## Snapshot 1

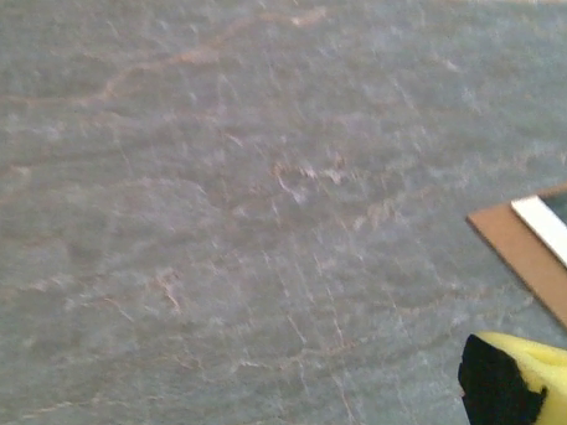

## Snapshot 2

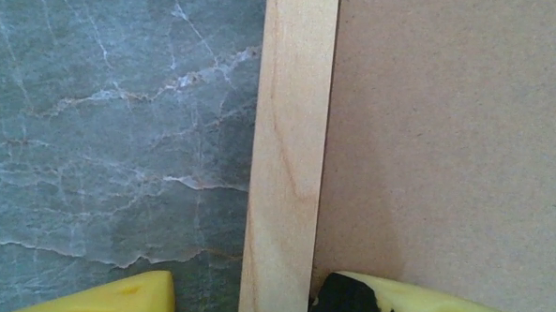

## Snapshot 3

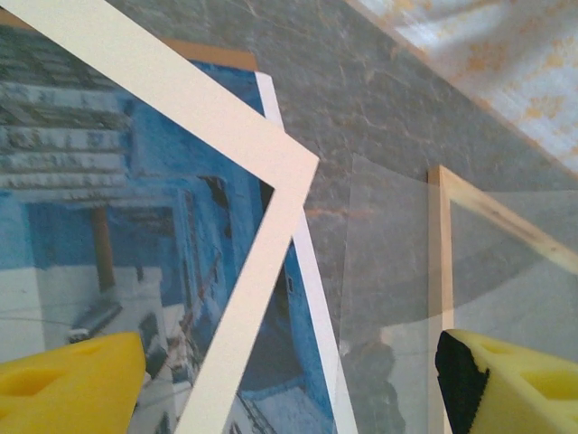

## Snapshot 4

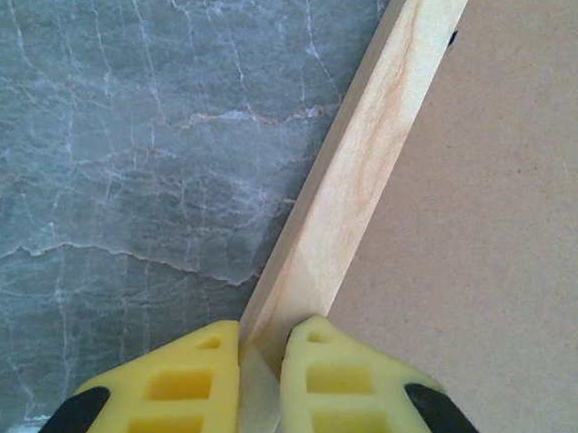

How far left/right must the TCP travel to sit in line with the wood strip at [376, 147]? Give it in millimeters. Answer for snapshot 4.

right 26

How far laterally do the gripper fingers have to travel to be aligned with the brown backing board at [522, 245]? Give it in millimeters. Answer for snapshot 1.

right 143

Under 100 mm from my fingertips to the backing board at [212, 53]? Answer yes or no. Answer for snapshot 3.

No.

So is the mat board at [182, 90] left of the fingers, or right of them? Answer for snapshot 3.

left

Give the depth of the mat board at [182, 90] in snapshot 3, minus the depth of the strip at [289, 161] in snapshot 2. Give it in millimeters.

167

